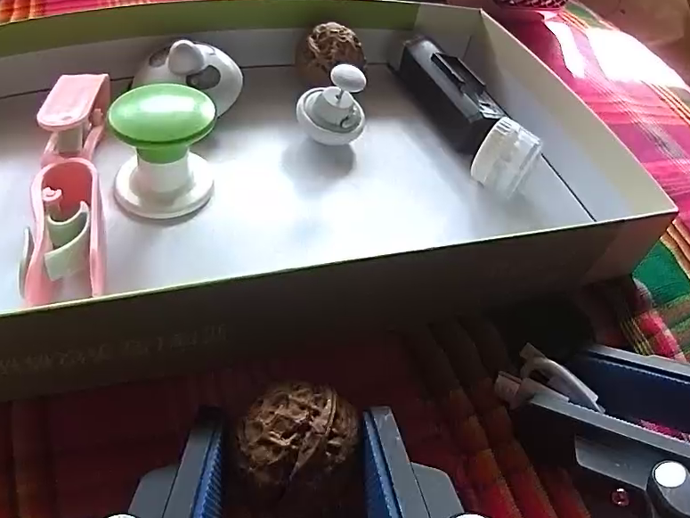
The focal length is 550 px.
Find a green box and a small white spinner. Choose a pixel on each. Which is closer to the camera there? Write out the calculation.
Green box: pixel (204, 339), depth ≈ 12.5 cm
Small white spinner: pixel (333, 107), depth ≈ 18.8 cm
Depths: 12.5 < 18.8
Closer to the camera: green box
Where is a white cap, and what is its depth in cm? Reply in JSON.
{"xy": [507, 157], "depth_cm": 18.2}
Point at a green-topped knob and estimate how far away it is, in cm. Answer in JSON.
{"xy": [164, 143], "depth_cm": 14.6}
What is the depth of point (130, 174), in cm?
17.5
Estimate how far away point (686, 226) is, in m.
0.21
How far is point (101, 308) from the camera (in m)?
0.11
